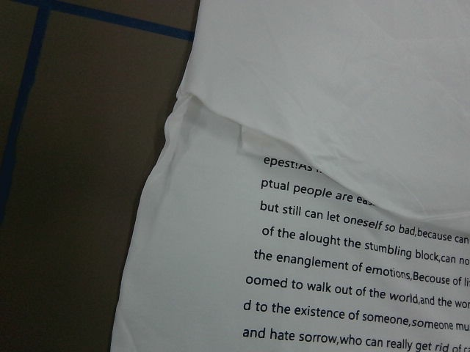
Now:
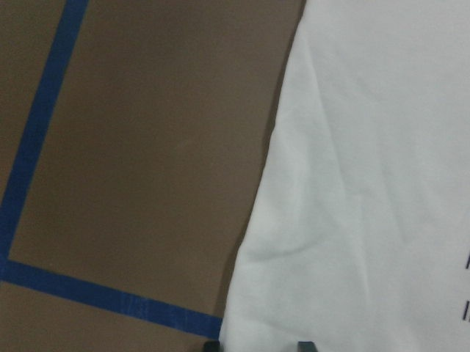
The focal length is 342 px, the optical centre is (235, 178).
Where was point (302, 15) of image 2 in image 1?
[118, 297]
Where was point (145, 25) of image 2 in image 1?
[20, 325]
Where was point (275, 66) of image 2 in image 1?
[105, 331]
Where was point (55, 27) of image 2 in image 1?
out of view
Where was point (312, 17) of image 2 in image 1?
[123, 298]
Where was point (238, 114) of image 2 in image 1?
out of view
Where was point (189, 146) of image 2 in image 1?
out of view
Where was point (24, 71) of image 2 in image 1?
out of view
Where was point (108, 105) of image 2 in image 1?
out of view
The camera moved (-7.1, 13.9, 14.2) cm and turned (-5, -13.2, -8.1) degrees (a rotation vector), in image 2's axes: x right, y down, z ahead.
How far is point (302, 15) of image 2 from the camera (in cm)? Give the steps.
Same point in image 1: (118, 297)
Lens distortion: small
Corrected for the turn = (118, 297) rotated by (5, 13.2, 8.1) degrees = (190, 248)
Disparity in y = 248 - 15 = 233 px
Pixels from centre = 248 - 178 = 70 px
Depth = (focal length * move down - pixels from centre * move ahead) / disparity = (342 * 13.9 - 70 * 14.2) / 233 = (4753.8 - 994) / 233 = 3759.8 / 233 = 16.1 cm
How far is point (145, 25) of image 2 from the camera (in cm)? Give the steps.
Same point in image 1: (20, 325)
Lens distortion: small
Corrected for the turn = (20, 325) rotated by (5, 13.2, 8.1) degrees = (108, 255)
Disparity in y = 255 - 25 = 230 px
Pixels from centre = 255 - 178 = 77 px
Depth = (focal length * move down - pixels from centre * move ahead) / disparity = (342 * 13.9 - 77 * 14.2) / 230 = (4753.8 - 1093.4) / 230 = 3660.4 / 230 = 15.9 cm
